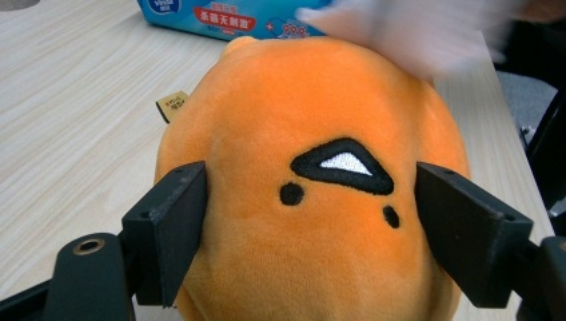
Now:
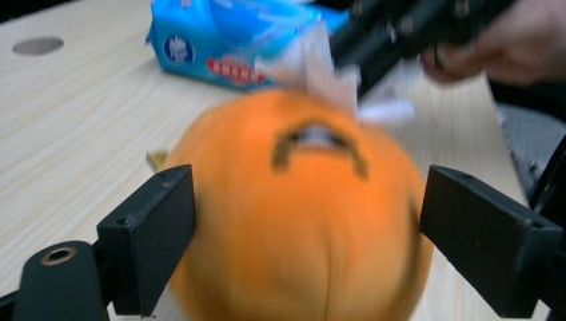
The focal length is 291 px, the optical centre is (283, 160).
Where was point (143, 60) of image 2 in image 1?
[127, 15]
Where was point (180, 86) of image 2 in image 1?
[168, 38]
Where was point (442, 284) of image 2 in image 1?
hidden
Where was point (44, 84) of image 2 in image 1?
[23, 39]
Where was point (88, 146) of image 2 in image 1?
[76, 95]
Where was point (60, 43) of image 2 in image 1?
[37, 1]
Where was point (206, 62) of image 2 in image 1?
[193, 10]
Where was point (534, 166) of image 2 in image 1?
[525, 130]
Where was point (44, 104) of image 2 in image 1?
[25, 58]
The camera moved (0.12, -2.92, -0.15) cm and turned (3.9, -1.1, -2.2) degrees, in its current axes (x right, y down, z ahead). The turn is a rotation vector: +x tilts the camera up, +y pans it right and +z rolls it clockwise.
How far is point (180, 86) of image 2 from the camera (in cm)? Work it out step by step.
In image 1: (168, 38)
Lens distortion: small
Without the rotation = (168, 38) rotated by (-3.9, 1.1, 2.2) degrees = (182, 57)
Disparity in y = 57 - 86 = -29 px
Pixels from centre = 57 - 160 = -103 px
Depth = (focal length * move down - pixels from centre * move ahead) / disparity = (291 * (-2.92) - (-103) * (-0.15)) / (-29) = (-849.72 - 15.45) / (-29) = -865.17 / (-29) = 29.8 cm
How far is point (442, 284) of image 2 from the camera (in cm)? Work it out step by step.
In image 1: hidden, so can't triangulate
Depth by eye ~ 17.2 cm
